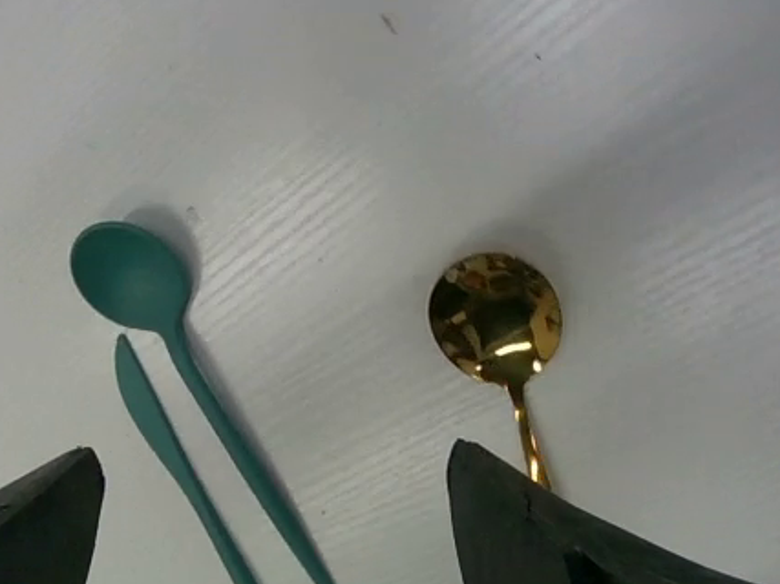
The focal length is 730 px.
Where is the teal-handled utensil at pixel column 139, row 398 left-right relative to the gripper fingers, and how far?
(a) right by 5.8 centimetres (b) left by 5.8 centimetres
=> (b)
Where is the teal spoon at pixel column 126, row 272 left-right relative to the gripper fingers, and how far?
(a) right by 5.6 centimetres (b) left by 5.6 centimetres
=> (b)
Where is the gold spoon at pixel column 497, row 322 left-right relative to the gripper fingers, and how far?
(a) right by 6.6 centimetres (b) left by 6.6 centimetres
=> (a)
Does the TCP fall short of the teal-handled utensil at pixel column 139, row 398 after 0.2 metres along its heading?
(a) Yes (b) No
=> (b)
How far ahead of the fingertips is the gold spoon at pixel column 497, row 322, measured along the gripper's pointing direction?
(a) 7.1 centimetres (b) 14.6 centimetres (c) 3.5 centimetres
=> (a)
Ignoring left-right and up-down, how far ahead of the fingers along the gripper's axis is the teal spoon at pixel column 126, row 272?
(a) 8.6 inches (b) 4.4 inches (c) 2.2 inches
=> (b)
